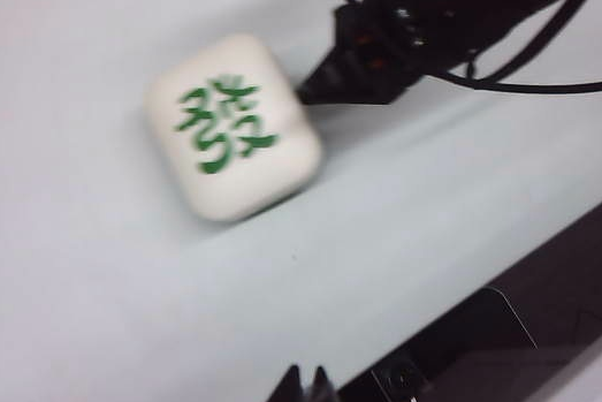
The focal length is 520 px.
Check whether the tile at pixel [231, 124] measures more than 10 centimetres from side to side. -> nope
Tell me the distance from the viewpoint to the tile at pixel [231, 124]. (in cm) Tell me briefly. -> The camera sees the tile at pixel [231, 124] at a depth of 30.8 centimetres.
